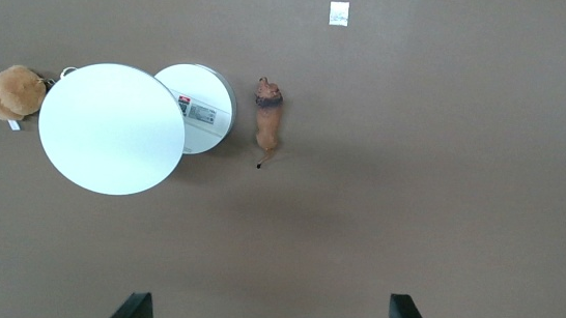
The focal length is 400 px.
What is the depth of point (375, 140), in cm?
56.1
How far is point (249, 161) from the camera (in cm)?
56.9
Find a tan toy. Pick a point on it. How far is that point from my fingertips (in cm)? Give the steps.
Where the fingertips would meet: pixel (272, 303), depth: about 16.4 cm
Tan toy: pixel (15, 94), depth: about 51.1 cm
Ahead = object depth - fingertip depth = 51.1 - 16.4 = 34.7 cm
Right of the fingertips: about -35.2 cm
Down from the fingertips: about -13.5 cm
Distance = sqrt(ahead^2 + right^2 + down^2) = sqrt(34.7^2 + (-35.2)^2 + (-13.5)^2) = 51.2 cm
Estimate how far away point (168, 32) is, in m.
0.532
